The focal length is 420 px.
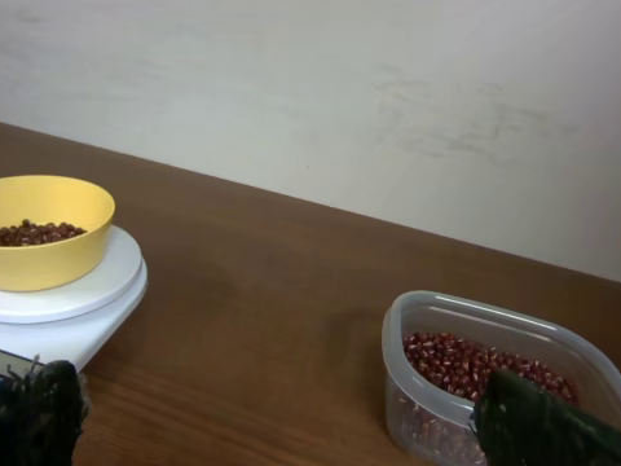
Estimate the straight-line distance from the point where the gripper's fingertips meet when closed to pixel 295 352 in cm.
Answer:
26.7

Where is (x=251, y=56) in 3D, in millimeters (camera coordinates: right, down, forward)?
(-80, -240, 564)

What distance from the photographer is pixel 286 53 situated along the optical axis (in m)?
0.555

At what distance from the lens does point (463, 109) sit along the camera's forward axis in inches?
21.74

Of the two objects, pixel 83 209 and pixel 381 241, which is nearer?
pixel 83 209

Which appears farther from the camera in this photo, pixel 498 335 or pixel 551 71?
pixel 551 71

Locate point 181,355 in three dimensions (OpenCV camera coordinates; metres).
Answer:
(-0.101, 0.096, 0.323)

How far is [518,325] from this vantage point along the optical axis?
334mm

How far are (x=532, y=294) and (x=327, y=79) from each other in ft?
1.235

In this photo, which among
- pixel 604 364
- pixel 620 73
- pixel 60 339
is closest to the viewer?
pixel 60 339

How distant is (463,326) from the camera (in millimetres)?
338

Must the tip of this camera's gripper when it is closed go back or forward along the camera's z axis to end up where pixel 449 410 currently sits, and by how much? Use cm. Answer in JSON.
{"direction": "forward", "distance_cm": 14.7}

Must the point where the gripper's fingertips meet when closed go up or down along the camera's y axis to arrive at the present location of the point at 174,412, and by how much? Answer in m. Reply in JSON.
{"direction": "down", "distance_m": 0.087}

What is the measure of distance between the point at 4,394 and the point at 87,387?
24.3 cm

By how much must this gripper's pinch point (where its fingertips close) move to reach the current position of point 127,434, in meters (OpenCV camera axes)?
(-0.110, 0.092, 0.163)

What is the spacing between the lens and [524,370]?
323mm

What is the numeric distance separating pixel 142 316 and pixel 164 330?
2.5 centimetres

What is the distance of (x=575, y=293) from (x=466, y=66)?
0.322 m

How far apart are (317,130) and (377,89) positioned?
0.314 feet

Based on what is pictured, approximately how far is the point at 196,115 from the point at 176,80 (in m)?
0.055

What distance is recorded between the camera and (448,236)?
0.630 meters

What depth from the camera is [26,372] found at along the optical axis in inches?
10.01

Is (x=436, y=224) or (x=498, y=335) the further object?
(x=436, y=224)

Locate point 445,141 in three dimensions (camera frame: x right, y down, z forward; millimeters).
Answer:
(180, -122, 573)

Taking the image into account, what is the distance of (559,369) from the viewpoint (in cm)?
32.8

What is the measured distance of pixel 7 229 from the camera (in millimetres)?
333

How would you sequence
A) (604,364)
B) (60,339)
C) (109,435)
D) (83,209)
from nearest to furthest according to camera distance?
(109,435) → (60,339) → (604,364) → (83,209)
